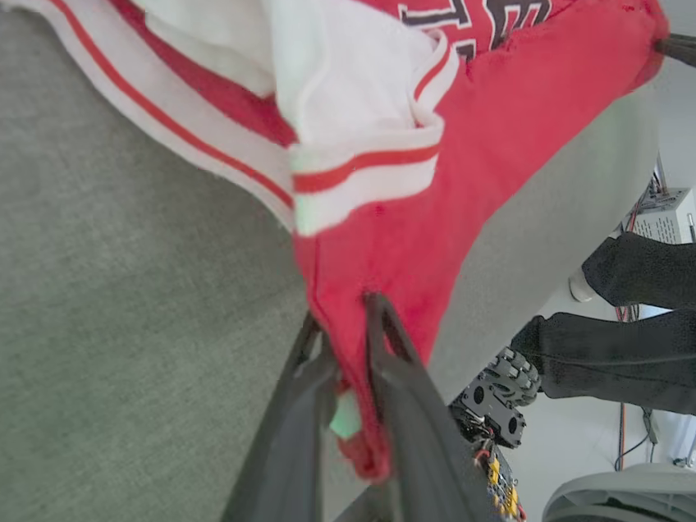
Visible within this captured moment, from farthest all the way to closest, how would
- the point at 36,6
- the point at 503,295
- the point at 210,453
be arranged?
the point at 503,295, the point at 210,453, the point at 36,6

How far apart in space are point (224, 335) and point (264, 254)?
0.035 m

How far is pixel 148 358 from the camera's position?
5.51 inches

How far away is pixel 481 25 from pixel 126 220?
0.217m

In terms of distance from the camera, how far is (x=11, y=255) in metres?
0.116

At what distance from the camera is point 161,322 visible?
0.141 metres

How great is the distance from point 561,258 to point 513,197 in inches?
3.54

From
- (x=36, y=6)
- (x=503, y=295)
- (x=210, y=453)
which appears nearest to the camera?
(x=36, y=6)

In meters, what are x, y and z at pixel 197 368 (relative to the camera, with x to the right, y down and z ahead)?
(-0.055, 0.040, 0.151)

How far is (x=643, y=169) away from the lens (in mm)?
445

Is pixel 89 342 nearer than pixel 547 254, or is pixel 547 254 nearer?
pixel 89 342

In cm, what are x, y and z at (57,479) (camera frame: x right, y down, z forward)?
(-9.1, 6.8, 12.6)

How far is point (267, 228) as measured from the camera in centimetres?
16.4

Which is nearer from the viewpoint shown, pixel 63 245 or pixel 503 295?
pixel 63 245

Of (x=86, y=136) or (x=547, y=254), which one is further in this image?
(x=547, y=254)

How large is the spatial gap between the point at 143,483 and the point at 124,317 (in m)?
0.060

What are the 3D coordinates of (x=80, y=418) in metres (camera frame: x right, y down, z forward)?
(-0.085, 0.050, 0.129)

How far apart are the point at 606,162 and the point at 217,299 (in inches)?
15.34

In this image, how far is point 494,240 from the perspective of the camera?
0.870 feet

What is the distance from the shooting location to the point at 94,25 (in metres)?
0.121

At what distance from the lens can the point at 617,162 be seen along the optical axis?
39.7 centimetres

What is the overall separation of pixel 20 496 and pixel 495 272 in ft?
0.831

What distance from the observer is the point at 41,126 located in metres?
0.120
